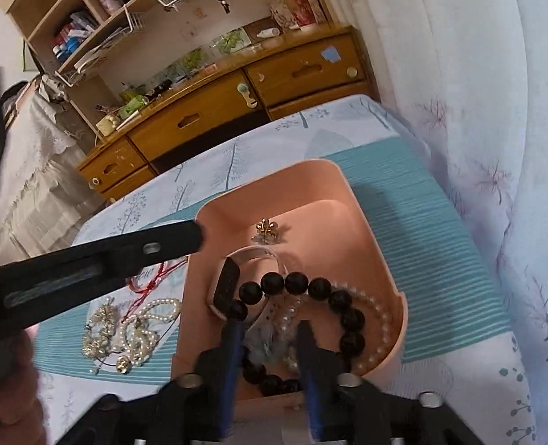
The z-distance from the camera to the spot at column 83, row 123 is 1.09 metres.
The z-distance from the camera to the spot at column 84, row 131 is 1.11 metres.
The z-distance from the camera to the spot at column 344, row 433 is 0.06 metres.
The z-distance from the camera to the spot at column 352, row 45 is 0.67 metres.
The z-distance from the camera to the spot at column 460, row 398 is 0.10 metres.
